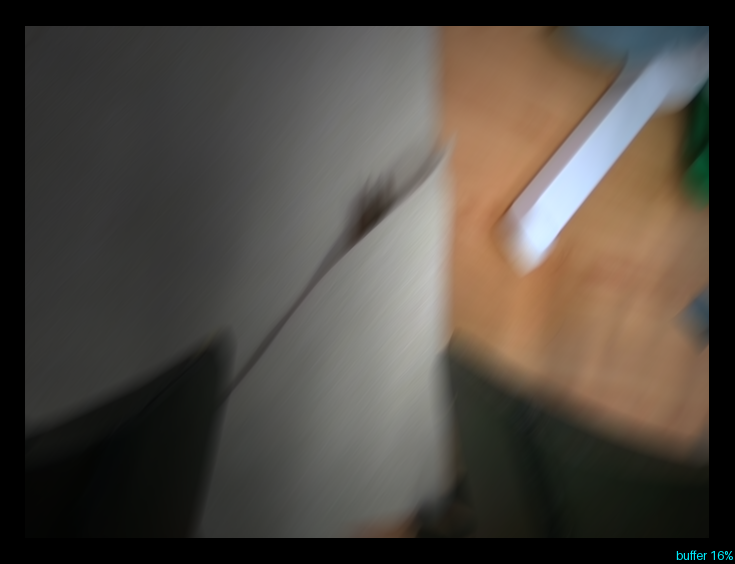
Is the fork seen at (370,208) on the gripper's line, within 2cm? No.
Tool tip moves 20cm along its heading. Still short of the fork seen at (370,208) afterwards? No.
